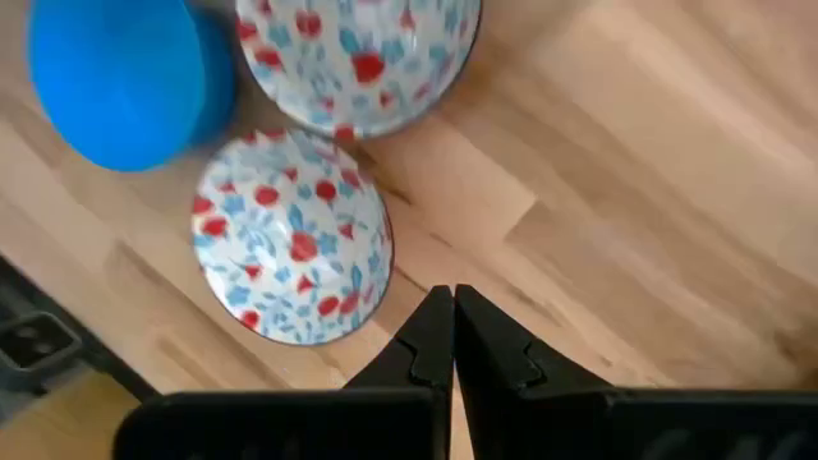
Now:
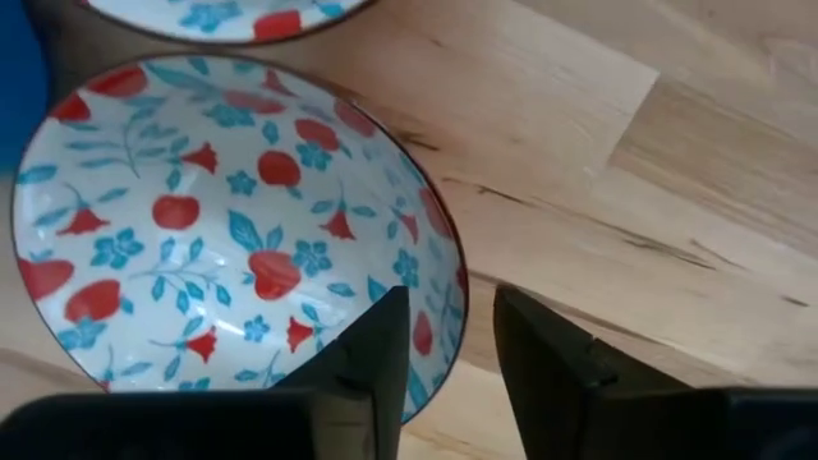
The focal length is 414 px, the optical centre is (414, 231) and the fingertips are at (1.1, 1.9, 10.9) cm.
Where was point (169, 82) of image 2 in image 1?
[293, 139]
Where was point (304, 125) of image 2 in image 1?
[345, 173]
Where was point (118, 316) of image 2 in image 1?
[220, 238]
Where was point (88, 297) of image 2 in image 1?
[211, 223]
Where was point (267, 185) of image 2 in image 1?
[317, 197]
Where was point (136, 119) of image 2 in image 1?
[272, 149]
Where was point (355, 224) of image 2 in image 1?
[356, 231]
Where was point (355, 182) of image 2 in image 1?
[362, 209]
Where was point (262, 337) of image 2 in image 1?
[285, 280]
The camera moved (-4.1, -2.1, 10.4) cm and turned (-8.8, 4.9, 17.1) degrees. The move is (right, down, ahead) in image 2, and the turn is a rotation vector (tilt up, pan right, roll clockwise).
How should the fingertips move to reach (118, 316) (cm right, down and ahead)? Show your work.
Same point in image 1: (220, 238)
Lens distortion: small
Without the rotation = (220, 238) rotated by (8.8, -4.9, -17.1) degrees = (177, 239)
Parallax in y = 239 - 316 = -77 px
Pixels from centre = 239 - 231 = 8 px
Depth = (focal length · move down - pixels from centre · move ahead) / parallax = (414 · (-2.1) - 8 · 10.4) / (-77) = (-869.4 - 83.2) / (-77) = -952.6 / (-77) = 12.4 cm
Right of the camera = (x - centre x) · depth / focal length = (118 - 414) · 12.4 / 414 = -8.9 cm
Down from the camera = (y - centre y) · depth / focal length = (316 - 231) · 12.4 / 414 = 2.5 cm
From the fingertips = (right, down, depth) - fingertips = (-8.9, 2.5, 12.4) - (1.1, 1.9, 10.9) = (-10.0, 0.6, 1.5) cm
Is that point where the fingertips would close? no
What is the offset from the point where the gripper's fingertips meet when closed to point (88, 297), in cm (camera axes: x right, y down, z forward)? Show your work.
Same point in image 1: (211, 223)
Lens distortion: small
Without the rotation = (211, 223) rotated by (8.8, -4.9, -17.1) degrees = (162, 227)
Parallax in x = 162 - 88 = 74 px
Pixels from centre = 162 - 414 = -252 px
Depth = (focal length · move right - pixels from centre · move ahead) / parallax = (414 · (-4.1) - (-252) · 10.4) / 74 = (-1697.4 - (-2620.8)) / 74 = 923.4 / 74 = 12.5 cm
Right of the camera = (x - centre x) · depth / focal length = (88 - 414) · 12.5 / 414 = -9.8 cm
Down from the camera = (y - centre y) · depth / focal length = (297 - 231) · 12.5 / 414 = 2.0 cm
From the fingertips = (right, down, depth) - fingertips = (-9.8, 2.0, 12.5) - (1.1, 1.9, 10.9) = (-10.9, 0.1, 1.6) cm
Is that point where the fingertips would close? no
